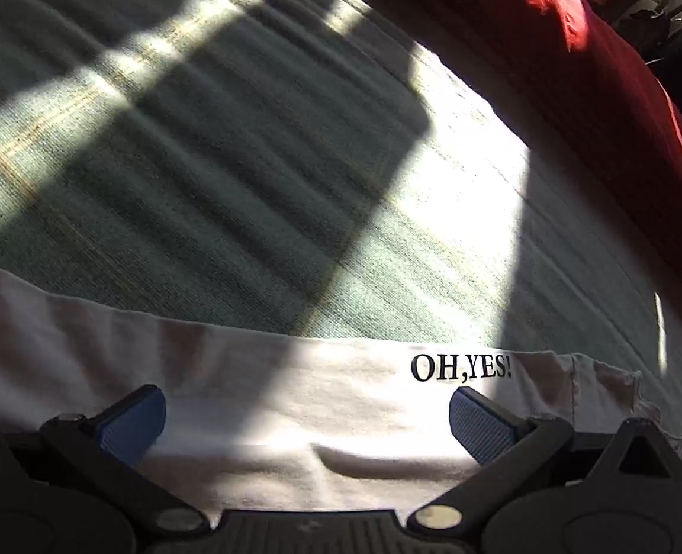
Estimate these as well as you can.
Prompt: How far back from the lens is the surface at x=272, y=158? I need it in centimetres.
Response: 23.7

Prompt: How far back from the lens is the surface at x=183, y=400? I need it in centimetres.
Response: 15.8

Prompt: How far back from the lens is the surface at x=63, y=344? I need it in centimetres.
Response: 13.9

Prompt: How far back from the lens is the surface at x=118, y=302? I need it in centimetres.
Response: 15.9

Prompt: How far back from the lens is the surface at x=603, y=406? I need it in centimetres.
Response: 32.4

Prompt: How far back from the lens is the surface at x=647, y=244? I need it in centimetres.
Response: 57.4

